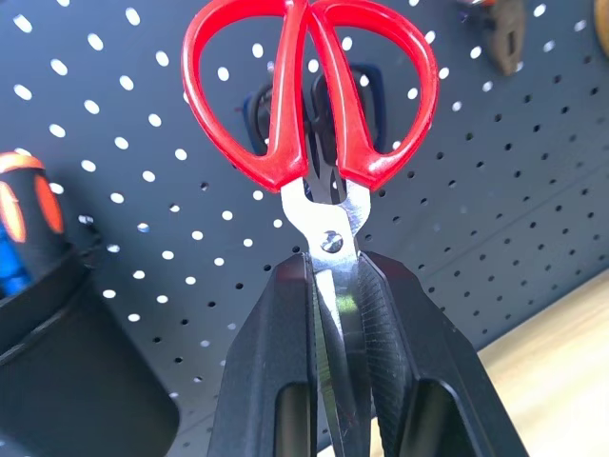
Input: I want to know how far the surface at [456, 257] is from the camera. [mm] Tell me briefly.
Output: The z-distance from the camera to the surface at [456, 257] is 310mm.
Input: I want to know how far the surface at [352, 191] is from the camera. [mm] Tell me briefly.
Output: The z-distance from the camera to the surface at [352, 191] is 99mm.
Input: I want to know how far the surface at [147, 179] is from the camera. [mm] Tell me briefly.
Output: The z-distance from the camera to the surface at [147, 179] is 225mm.
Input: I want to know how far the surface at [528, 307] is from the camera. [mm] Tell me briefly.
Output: The z-distance from the camera to the surface at [528, 307] is 359mm.
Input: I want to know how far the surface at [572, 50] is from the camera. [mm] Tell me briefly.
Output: The z-distance from the camera to the surface at [572, 50] is 253mm.
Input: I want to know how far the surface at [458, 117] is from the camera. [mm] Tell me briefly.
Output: The z-distance from the camera to the surface at [458, 117] is 254mm.
